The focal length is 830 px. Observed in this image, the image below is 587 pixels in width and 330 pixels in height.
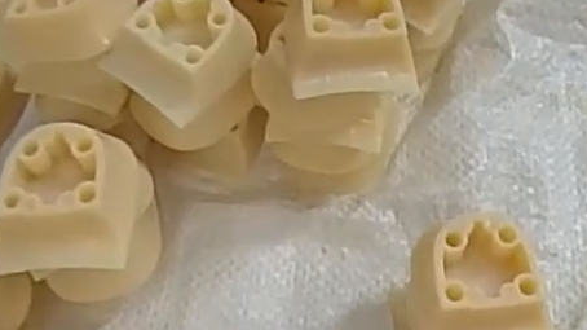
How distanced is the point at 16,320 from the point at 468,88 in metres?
0.177

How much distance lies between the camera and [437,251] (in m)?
0.241

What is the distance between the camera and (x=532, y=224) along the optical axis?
11.56 inches

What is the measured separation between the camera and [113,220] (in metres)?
0.239

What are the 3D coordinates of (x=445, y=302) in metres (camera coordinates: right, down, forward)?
(0.043, 0.039, 0.235)

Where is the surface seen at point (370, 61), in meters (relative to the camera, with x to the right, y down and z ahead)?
(0.023, -0.031, 0.249)

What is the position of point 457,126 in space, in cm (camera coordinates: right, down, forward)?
(6.1, -1.4, 30.5)

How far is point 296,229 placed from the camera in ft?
0.961

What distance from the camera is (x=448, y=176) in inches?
11.66

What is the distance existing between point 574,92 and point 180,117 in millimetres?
156

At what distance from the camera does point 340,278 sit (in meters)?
0.288

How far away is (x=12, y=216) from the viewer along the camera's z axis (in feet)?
0.776

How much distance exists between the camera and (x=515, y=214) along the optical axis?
295mm

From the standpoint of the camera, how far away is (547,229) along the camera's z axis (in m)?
0.293

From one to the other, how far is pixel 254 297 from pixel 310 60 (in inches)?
3.37

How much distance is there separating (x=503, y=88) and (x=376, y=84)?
0.268ft

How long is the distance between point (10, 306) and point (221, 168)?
87 mm

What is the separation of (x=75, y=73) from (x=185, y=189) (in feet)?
0.193
